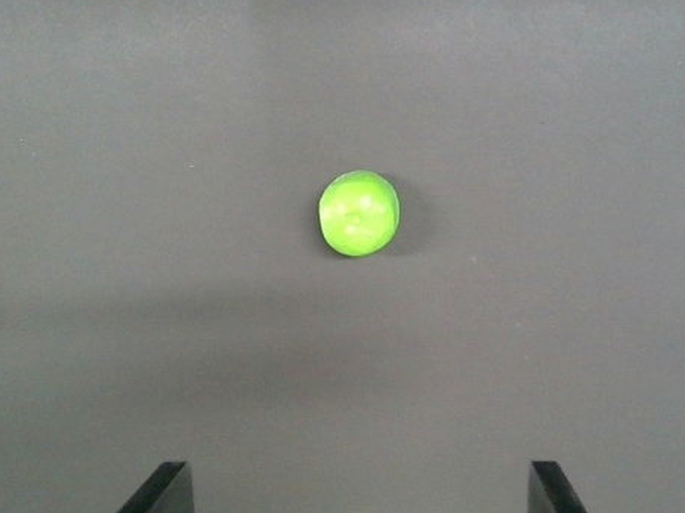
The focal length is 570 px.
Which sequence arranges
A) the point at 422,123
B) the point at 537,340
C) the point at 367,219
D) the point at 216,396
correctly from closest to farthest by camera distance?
the point at 367,219 → the point at 422,123 → the point at 537,340 → the point at 216,396

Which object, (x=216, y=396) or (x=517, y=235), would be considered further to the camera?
(x=216, y=396)

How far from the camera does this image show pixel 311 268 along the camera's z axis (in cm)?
58.8

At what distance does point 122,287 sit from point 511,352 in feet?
1.35

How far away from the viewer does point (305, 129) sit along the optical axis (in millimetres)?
555

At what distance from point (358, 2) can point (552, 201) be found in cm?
26.0

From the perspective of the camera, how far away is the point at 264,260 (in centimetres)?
59.0

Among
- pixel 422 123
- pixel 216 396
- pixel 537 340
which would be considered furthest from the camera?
pixel 216 396

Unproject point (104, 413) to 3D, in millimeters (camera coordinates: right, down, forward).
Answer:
(-264, 175, 649)

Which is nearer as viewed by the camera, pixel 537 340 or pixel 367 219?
pixel 367 219

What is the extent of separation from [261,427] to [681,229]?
1.602ft

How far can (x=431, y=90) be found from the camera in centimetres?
53.6

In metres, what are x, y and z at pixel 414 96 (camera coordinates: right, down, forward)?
(0.068, -0.149, 0.538)

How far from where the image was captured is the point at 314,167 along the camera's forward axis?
56.3cm

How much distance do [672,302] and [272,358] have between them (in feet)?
1.38

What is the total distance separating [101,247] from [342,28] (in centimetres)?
32.4

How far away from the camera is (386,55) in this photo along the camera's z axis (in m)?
0.53

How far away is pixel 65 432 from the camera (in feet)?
2.16

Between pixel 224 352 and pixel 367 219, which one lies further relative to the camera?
pixel 224 352

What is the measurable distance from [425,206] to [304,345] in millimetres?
194

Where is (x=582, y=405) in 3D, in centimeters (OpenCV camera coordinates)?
(26.1, 16.3, 59.8)

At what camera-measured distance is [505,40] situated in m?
0.52

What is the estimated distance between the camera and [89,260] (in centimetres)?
60.7
